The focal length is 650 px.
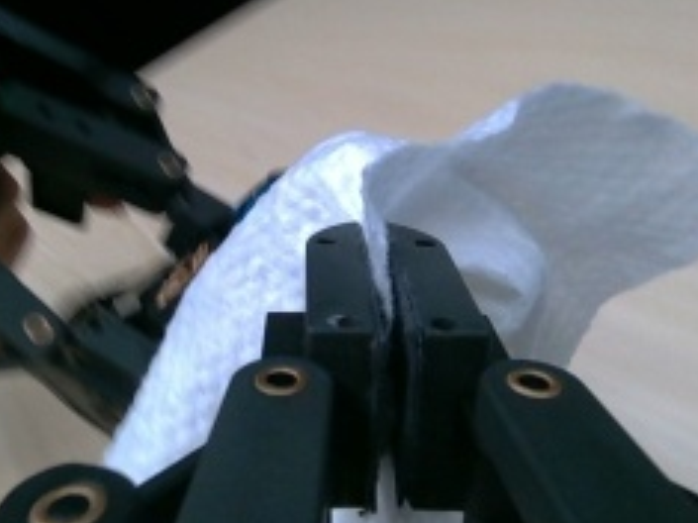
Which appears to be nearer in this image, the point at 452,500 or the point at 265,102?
the point at 452,500

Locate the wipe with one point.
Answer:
(568, 191)

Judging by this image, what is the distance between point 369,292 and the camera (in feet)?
0.267

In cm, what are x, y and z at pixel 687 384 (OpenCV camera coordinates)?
(10.1, 3.7, 20.1)

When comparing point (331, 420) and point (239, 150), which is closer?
point (331, 420)

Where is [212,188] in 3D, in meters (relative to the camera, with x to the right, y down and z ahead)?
(-0.081, -0.043, 0.376)

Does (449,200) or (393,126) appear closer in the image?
(449,200)

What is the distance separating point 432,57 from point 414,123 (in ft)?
0.262

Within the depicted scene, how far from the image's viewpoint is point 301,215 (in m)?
0.105

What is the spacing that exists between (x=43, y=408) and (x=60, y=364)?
163 millimetres

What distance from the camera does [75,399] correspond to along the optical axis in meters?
0.149

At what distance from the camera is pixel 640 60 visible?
34.2 cm

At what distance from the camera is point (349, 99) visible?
1.344ft

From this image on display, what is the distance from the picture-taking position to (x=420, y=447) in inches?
3.03

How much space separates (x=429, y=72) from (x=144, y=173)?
0.281 m

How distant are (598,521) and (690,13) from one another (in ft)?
1.276

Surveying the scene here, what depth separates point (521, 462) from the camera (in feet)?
0.194

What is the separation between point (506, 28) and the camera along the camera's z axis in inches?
16.46
